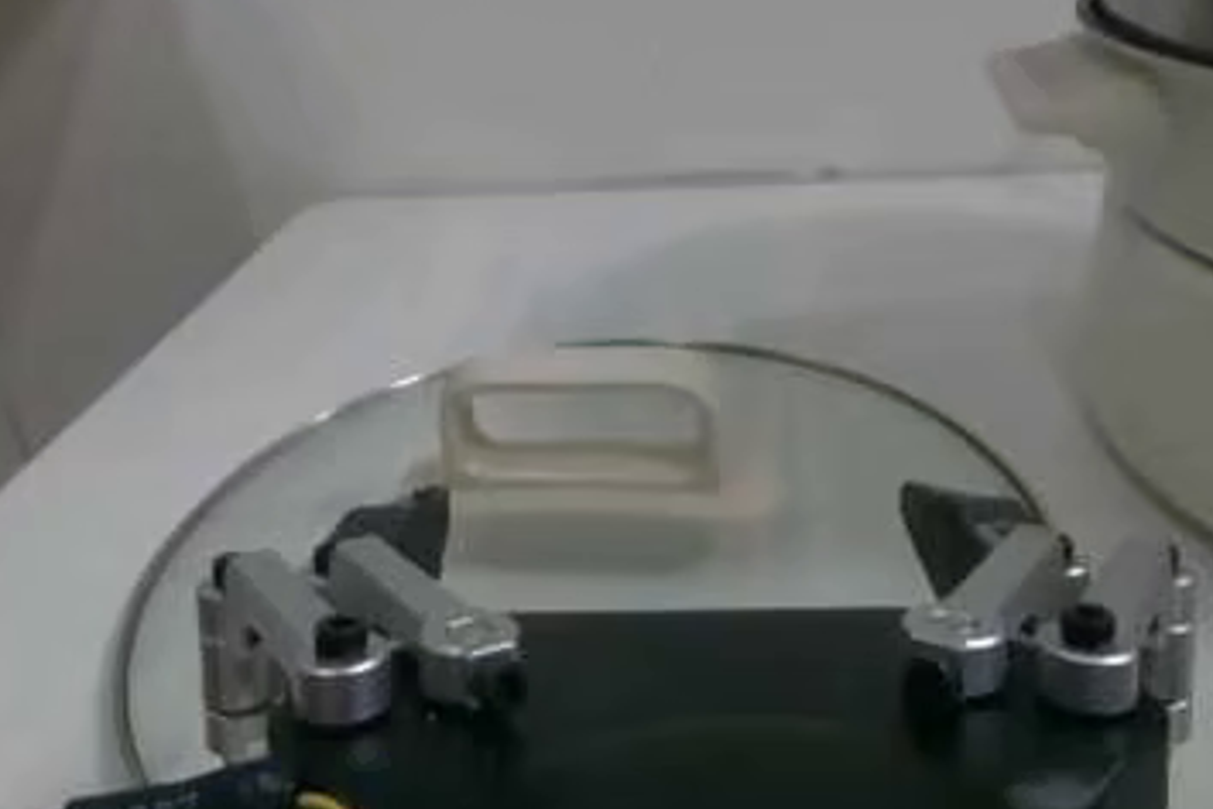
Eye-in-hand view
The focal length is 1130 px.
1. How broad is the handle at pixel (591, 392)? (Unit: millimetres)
41 mm.
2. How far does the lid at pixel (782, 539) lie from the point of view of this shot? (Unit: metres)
0.361 m.
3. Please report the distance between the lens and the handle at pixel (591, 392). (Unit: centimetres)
33.6 cm.
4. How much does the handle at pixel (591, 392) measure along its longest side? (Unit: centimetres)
8.4 cm.
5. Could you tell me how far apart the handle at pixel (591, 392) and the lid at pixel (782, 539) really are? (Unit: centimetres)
8.3 cm.
